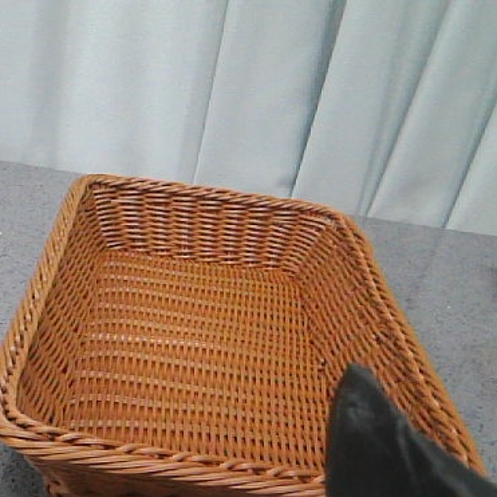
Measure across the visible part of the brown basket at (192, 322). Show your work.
Physical size ≈ 24.4 cm
Opposite edges: (8, 331), (437, 376)
Size in the image = √((437 - 8)² + (376 - 331)²) = 431 px
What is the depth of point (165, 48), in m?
0.69
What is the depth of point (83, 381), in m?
0.41
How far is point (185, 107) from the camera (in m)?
0.72
